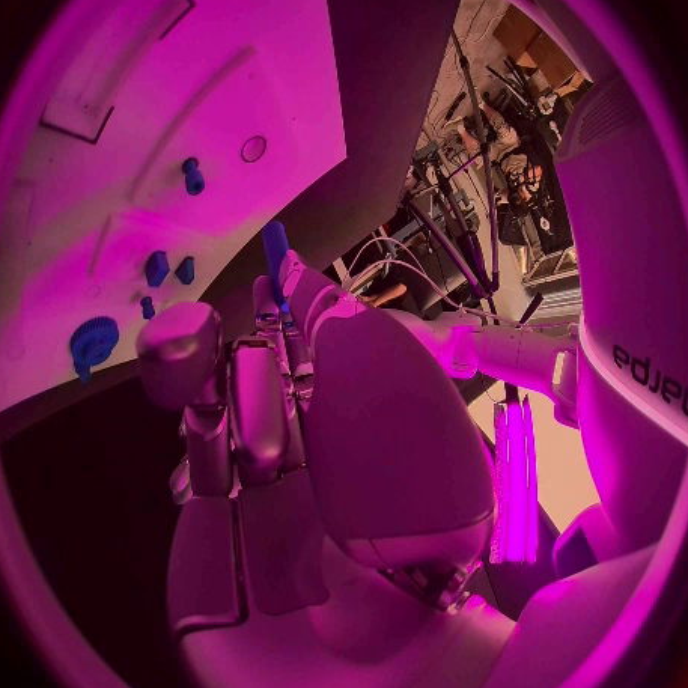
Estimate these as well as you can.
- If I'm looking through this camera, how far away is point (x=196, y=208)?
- It's roughly 13.2 centimetres from the lens.
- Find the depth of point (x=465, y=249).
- Somewhere near 60.5 centimetres.
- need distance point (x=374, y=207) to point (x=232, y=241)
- Straight line: 33.6 centimetres.
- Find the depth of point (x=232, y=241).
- Somewhere near 21.3 centimetres.
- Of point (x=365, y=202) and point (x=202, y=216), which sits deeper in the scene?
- Point (x=365, y=202) is the more distant one.
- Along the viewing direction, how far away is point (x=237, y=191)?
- I'd estimate 15.1 centimetres.
